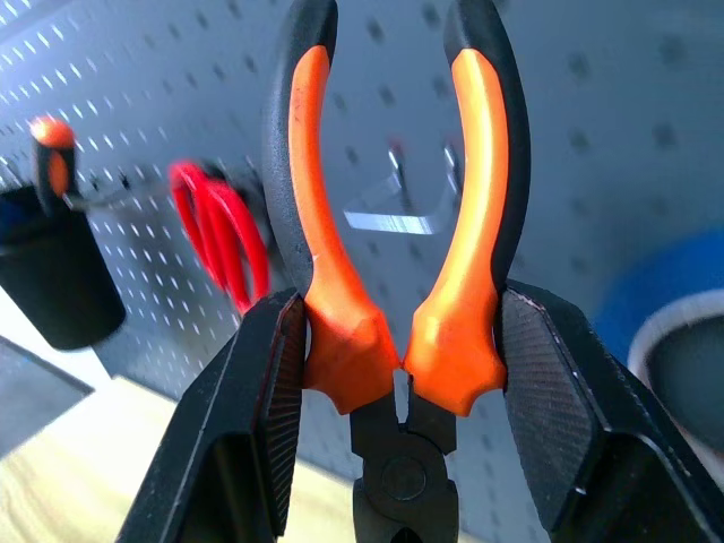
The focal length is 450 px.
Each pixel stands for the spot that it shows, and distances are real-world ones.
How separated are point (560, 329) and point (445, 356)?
0.85 inches

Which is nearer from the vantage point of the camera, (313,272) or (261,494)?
(261,494)

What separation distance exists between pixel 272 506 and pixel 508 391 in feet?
0.16

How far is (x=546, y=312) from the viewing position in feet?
0.25

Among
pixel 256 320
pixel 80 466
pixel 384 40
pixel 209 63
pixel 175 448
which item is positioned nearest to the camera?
pixel 175 448

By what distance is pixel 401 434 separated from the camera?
86 millimetres

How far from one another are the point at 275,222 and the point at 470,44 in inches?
2.10

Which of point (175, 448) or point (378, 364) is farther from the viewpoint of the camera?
point (378, 364)

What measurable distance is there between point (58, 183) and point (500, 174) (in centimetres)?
27.9

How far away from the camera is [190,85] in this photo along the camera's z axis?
25.5 centimetres

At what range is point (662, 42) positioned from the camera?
13.7cm

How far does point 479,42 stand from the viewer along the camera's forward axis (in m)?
0.09

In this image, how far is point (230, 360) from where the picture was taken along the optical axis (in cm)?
7.1

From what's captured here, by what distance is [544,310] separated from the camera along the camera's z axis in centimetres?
7.6

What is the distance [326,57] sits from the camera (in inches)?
3.67

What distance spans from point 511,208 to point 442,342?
0.03 meters

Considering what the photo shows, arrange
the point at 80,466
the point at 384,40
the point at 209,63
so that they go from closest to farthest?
the point at 384,40
the point at 209,63
the point at 80,466

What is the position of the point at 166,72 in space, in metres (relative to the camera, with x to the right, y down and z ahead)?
(-0.112, -0.116, 0.261)

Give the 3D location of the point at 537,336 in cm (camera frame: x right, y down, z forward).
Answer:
(3.1, 1.1, 7.5)

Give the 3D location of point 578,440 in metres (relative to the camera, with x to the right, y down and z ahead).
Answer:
(0.031, 0.024, 0.062)

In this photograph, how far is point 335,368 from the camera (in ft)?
0.28

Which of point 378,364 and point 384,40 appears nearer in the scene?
point 378,364

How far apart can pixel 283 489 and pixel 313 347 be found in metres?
0.03
